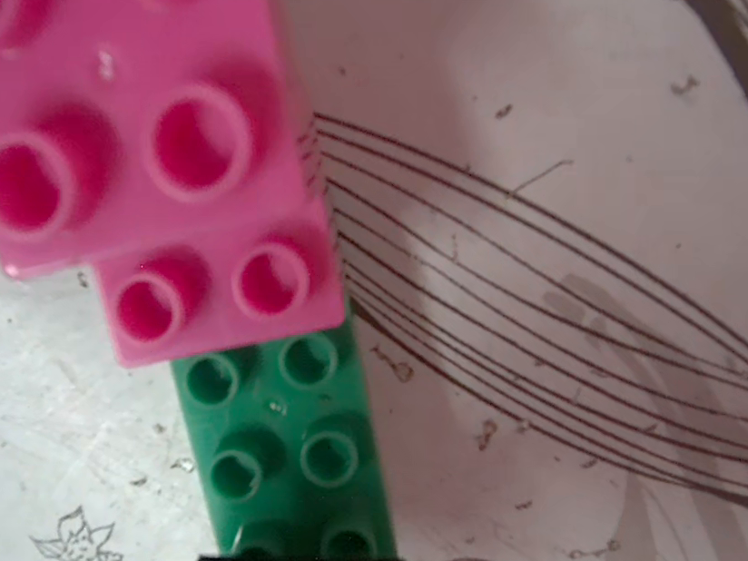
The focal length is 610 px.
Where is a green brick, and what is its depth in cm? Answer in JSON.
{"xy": [275, 403], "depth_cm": 10.3}
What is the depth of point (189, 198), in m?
0.05
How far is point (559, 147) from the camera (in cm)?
11.0
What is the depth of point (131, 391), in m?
0.13
